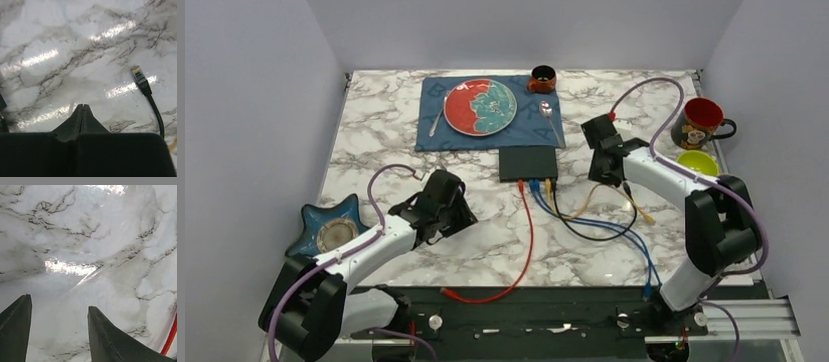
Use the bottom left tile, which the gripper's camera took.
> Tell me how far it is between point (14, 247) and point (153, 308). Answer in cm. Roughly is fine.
roughly 15 cm
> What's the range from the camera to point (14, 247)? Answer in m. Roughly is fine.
roughly 0.15 m
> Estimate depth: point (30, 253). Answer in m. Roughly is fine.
roughly 0.16 m
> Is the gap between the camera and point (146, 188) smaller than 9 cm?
no
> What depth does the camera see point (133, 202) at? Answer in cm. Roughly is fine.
roughly 19 cm
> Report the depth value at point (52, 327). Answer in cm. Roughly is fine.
roughly 19 cm
